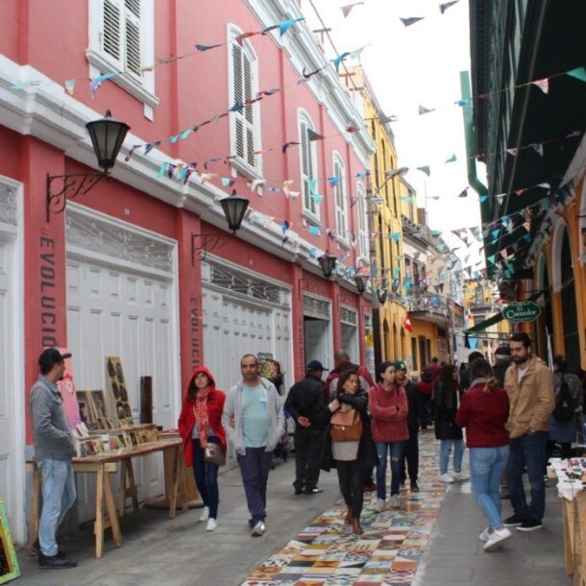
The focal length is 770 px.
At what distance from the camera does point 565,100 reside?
356 inches

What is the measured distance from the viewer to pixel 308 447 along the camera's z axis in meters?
10.2

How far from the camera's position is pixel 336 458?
7.70 metres

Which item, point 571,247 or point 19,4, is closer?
point 19,4

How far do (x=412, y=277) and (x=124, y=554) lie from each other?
2992 cm

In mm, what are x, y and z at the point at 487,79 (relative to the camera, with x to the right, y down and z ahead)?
(5346, -5874, 21031)

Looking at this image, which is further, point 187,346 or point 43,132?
point 187,346

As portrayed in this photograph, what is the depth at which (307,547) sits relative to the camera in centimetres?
702

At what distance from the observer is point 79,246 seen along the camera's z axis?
8469 mm

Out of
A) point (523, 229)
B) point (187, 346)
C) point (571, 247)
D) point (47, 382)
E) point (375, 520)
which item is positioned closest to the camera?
point (47, 382)

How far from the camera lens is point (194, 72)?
11.7 m

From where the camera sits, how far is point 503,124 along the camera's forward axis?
13.9m

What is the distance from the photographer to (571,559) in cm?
555

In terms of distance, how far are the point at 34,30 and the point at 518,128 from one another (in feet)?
19.5

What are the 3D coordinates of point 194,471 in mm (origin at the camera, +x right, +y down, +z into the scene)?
(-1071, 1938, 8320)

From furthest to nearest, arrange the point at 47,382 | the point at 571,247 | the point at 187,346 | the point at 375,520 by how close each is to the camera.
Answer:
the point at 571,247 → the point at 187,346 → the point at 375,520 → the point at 47,382

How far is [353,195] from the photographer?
24.2 m

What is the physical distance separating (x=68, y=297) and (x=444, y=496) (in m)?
5.11

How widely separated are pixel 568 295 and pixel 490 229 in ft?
7.03

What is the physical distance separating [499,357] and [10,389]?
5725 millimetres

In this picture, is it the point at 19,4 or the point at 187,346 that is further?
the point at 187,346

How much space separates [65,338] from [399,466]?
156 inches

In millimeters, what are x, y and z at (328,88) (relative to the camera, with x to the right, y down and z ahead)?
(947, -5515, 20672)
